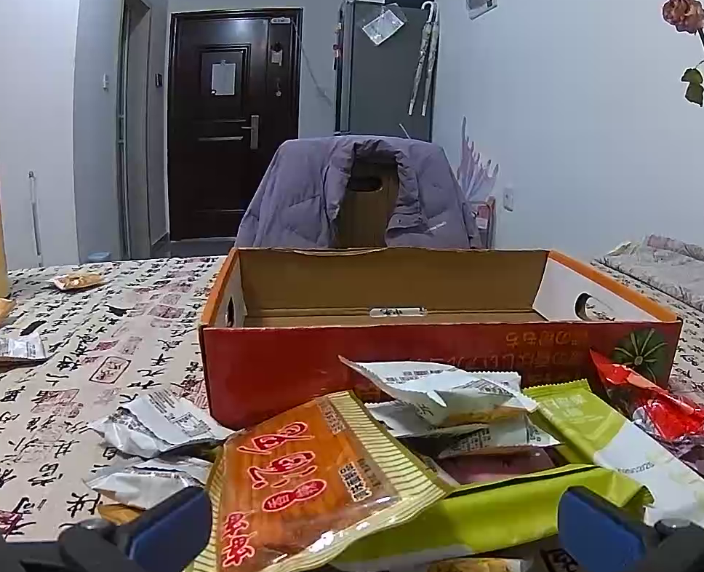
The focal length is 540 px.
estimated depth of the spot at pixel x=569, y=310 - 0.50 m
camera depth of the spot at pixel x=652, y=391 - 0.27 m
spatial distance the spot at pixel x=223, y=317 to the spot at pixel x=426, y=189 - 1.06 m
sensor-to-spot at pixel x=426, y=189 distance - 1.36 m
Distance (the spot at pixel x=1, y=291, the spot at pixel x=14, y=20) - 2.58 m
